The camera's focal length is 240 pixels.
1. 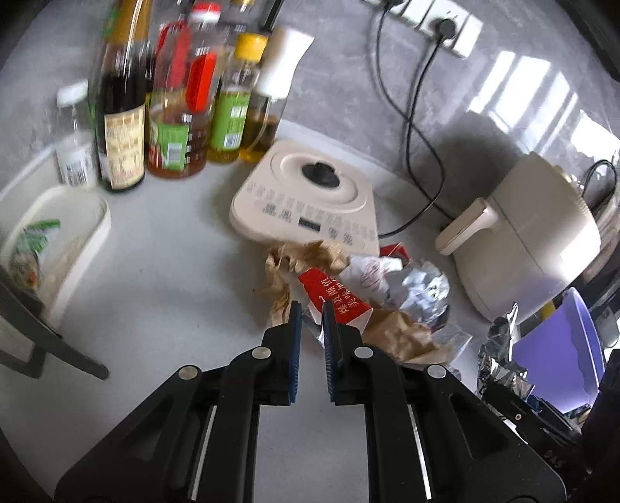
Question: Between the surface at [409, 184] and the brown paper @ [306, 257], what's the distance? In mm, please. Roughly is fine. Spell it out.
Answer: two hundred ninety-four millimetres

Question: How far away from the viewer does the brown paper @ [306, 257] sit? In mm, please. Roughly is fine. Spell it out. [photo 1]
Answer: two hundred nine millimetres

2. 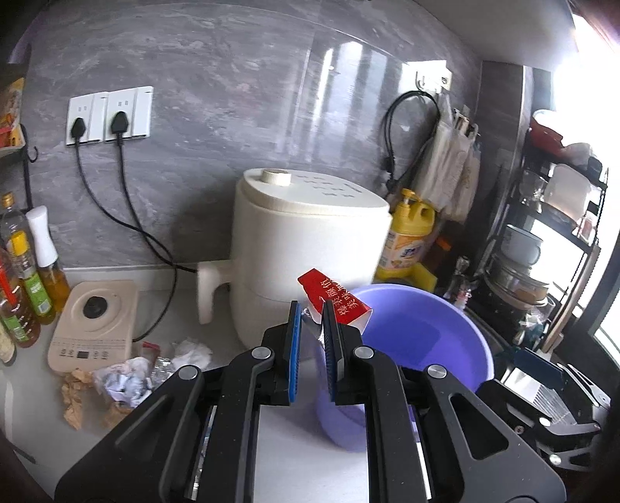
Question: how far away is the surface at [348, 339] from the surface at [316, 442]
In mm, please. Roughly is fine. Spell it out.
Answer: two hundred fifty-seven millimetres

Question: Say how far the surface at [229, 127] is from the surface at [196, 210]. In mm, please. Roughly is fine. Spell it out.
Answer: one hundred sixty-one millimetres

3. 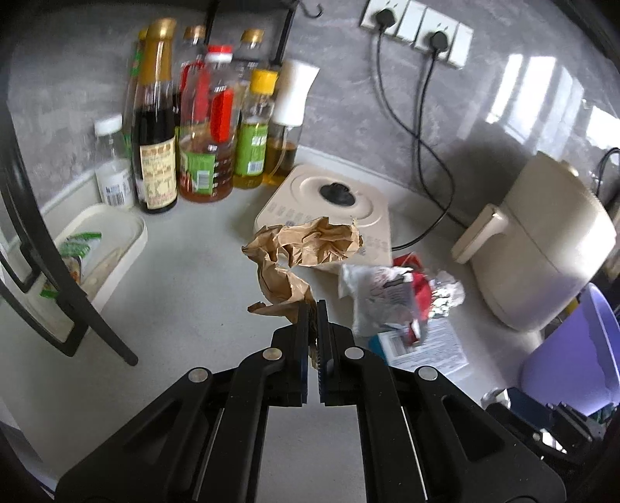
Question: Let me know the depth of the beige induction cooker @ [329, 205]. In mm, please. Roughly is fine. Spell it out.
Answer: three hundred thirty-three millimetres

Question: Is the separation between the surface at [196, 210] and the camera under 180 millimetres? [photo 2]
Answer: nope

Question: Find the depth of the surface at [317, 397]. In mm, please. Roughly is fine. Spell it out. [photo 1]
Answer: one hundred sixty-five millimetres

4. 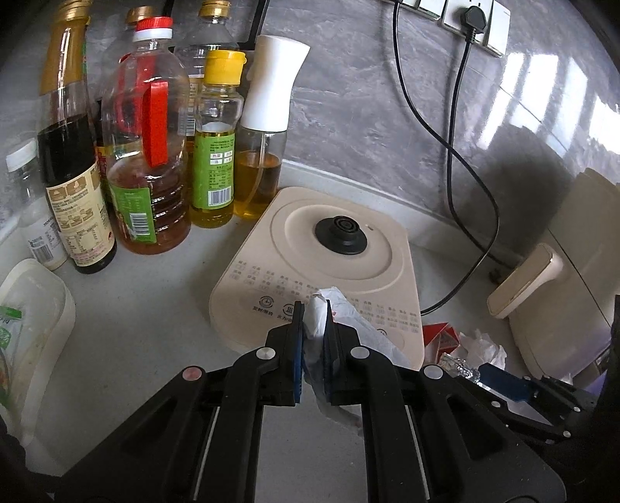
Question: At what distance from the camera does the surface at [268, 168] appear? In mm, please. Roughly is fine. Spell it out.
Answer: two hundred fifty-one millimetres

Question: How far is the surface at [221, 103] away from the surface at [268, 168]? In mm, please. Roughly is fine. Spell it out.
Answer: ninety-three millimetres

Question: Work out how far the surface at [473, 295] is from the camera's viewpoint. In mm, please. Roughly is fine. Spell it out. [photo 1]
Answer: three hundred eight millimetres

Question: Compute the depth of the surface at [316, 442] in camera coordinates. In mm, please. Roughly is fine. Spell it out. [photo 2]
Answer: two hundred thirty-two millimetres

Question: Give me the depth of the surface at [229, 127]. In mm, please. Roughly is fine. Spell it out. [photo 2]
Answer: three hundred fifty-two millimetres

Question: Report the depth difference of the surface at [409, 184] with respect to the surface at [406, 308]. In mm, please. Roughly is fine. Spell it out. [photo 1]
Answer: two hundred thirteen millimetres

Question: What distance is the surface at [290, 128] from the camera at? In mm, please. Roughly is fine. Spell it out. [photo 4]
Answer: two hundred seventy-eight millimetres

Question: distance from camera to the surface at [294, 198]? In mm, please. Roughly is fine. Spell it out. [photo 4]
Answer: two hundred eighty millimetres

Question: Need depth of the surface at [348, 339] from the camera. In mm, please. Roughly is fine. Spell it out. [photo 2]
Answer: eighty-nine millimetres

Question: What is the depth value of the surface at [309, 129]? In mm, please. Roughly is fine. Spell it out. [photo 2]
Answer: four hundred ten millimetres

